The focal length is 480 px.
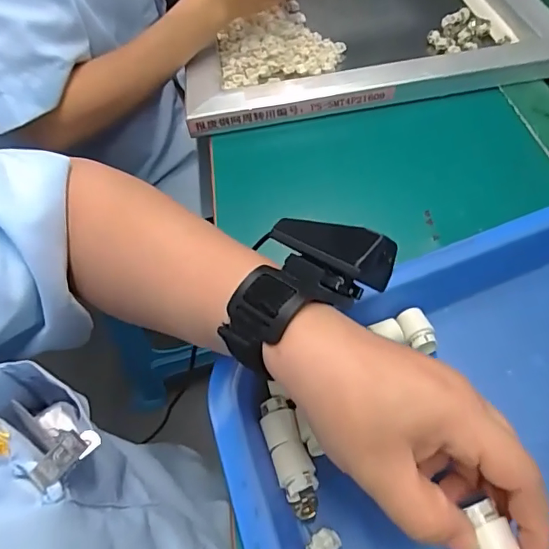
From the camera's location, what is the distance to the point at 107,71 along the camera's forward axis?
0.458m

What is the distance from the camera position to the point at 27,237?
27.1cm

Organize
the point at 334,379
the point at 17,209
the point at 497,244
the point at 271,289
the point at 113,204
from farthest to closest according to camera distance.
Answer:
the point at 497,244
the point at 113,204
the point at 17,209
the point at 271,289
the point at 334,379

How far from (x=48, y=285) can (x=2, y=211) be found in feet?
0.158

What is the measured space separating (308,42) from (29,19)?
11.27 inches

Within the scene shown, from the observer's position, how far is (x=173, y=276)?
0.277 metres

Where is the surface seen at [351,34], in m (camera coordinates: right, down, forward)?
(0.097, -0.301, 0.572)

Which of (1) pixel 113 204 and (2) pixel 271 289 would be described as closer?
(2) pixel 271 289

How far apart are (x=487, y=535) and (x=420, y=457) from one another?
4.2 centimetres

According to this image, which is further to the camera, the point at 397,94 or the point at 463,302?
the point at 397,94

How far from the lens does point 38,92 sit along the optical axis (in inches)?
16.85

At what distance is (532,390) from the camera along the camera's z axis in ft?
1.011

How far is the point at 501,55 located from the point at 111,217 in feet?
1.387

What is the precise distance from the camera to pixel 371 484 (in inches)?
8.30

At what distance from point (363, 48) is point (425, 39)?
7.4cm

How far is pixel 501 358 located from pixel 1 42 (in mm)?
454

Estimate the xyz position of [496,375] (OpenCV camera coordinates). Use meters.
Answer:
(0.145, 0.065, 0.315)

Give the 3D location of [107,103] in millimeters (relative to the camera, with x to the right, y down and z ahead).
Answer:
(-160, -166, 463)

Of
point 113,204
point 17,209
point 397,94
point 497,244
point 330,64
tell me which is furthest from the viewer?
point 330,64

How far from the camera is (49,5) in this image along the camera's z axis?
417mm

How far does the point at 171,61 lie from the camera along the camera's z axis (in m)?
0.498

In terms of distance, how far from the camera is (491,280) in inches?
13.25

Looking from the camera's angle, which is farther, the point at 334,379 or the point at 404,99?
the point at 404,99
